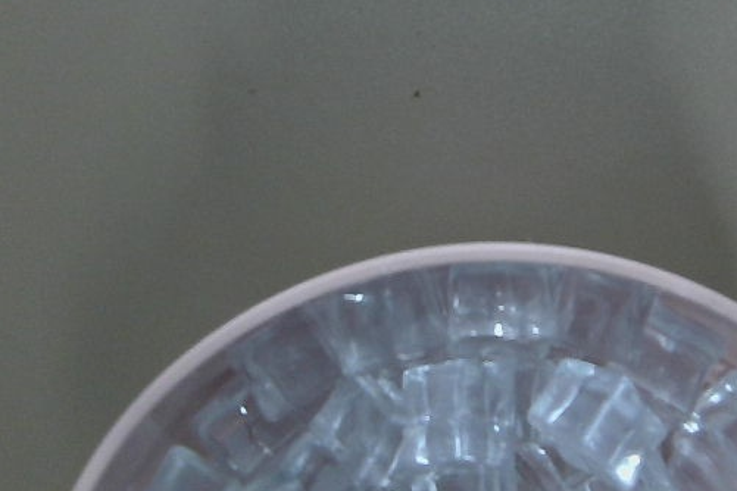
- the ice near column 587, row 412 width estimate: 2.9 centimeters.
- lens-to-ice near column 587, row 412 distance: 16.8 centimeters.
